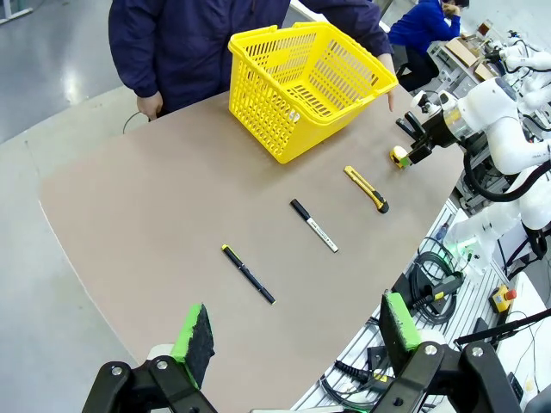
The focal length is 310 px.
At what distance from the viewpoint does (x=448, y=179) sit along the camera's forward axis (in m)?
0.89

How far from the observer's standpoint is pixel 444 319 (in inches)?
31.50

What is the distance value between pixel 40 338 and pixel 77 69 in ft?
5.68

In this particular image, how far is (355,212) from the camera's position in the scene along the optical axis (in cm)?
68.5

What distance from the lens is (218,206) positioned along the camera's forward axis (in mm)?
577

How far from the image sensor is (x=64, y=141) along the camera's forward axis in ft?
4.73

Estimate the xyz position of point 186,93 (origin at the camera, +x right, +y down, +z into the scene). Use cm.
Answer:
(-23.1, -30.6, 76.1)

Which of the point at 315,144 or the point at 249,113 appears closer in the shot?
the point at 249,113

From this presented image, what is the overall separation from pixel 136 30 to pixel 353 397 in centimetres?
95.8

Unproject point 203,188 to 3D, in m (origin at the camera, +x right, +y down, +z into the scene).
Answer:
(-0.134, -0.039, 0.582)

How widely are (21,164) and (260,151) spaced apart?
4.830 ft

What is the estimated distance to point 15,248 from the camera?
1097 mm

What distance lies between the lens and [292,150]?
61.6 centimetres

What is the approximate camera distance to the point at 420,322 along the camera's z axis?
78.0cm

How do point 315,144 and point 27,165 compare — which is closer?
point 315,144

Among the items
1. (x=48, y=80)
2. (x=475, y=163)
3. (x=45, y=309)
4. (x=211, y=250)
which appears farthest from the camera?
(x=475, y=163)

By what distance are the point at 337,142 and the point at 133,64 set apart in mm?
539

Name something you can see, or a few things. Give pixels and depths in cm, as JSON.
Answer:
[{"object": "basket", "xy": [259, 86], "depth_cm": 55.0}]
